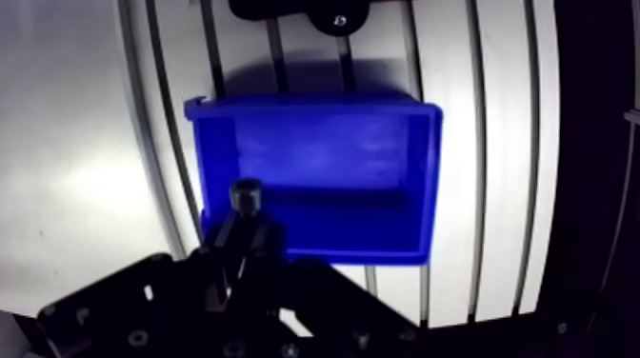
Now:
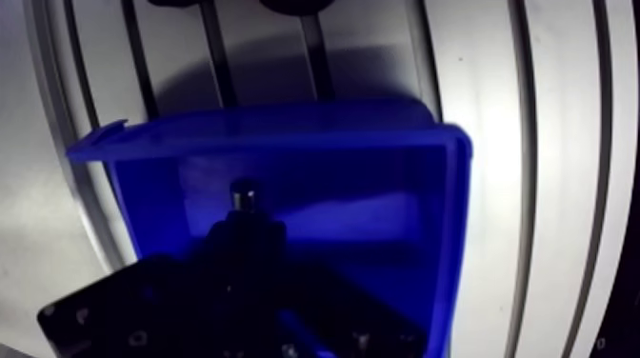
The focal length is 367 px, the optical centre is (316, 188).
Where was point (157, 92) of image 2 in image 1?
[226, 77]
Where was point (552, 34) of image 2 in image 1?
[498, 55]
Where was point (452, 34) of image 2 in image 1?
[433, 54]
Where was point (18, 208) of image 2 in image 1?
[72, 170]
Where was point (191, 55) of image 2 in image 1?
[255, 54]
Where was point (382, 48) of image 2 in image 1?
[388, 60]
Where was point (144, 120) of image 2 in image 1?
[213, 98]
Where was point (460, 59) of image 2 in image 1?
[437, 70]
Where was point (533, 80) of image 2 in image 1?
[484, 84]
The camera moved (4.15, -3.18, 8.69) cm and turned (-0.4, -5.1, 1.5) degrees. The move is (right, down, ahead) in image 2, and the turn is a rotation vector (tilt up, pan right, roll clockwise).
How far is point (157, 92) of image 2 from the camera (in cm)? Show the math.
Same point in image 1: (226, 77)
Lens distortion: too large to triangulate
Depth ~ 18.7 cm
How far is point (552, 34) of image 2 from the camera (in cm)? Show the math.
Same point in image 1: (498, 55)
Lens distortion: too large to triangulate
Depth ~ 13.8 cm
